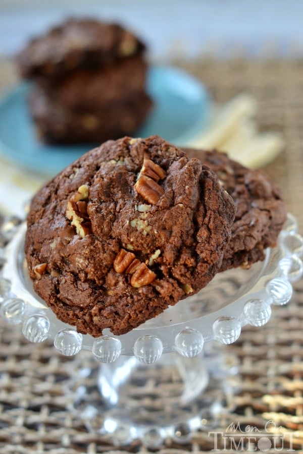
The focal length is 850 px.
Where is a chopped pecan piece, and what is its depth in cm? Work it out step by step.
Location: (79, 211)
Opposite edges: (80, 186), (82, 237)
Apparent span = sqrt((82 - 80)^2 + (237 - 186)^2) = 51 px
Real span ≈ 2.0 cm
Distance from the camera = focal length * real span / apparent span = 850 * 2.0 / 51 = 33.3 cm
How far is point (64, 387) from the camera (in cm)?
40.6
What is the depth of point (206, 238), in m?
0.317
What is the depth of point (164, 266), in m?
0.317
